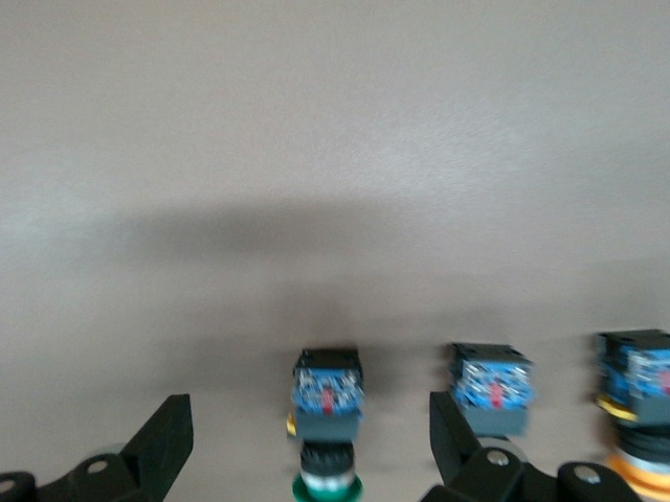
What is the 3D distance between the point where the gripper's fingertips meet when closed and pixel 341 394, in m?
0.035

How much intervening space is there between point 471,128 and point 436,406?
5.45 inches

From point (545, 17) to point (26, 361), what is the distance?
0.334 meters

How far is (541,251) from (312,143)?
133 millimetres

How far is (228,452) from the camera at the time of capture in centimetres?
23.5

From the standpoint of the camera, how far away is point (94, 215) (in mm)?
219

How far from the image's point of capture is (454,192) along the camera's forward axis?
0.210m

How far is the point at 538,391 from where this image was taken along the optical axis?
222 mm

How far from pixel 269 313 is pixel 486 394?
11.8 cm

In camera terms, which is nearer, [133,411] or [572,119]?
[572,119]

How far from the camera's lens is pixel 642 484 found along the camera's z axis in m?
0.202

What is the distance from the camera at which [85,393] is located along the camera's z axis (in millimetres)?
233

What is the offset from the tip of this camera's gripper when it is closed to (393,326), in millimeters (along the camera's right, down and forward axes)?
(41, -19, 57)

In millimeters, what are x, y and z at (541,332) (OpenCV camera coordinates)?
(110, 43, 218)

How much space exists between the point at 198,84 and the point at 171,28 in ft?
0.098

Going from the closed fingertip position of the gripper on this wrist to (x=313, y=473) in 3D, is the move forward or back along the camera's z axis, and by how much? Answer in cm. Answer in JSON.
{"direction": "forward", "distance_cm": 4.0}

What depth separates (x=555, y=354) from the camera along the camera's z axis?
21.9cm

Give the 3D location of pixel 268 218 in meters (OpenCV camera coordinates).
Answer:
(-0.037, -0.018, 0.216)

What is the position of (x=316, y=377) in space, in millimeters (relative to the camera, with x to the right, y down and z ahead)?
(-10, 60, 196)

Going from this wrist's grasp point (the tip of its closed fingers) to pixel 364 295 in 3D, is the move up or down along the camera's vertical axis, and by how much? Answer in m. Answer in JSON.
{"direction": "up", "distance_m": 0.037}

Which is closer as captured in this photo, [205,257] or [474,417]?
[474,417]

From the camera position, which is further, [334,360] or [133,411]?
[133,411]

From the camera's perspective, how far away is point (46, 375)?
232 millimetres

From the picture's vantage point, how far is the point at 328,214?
0.702 feet

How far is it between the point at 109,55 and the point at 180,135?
0.175 feet
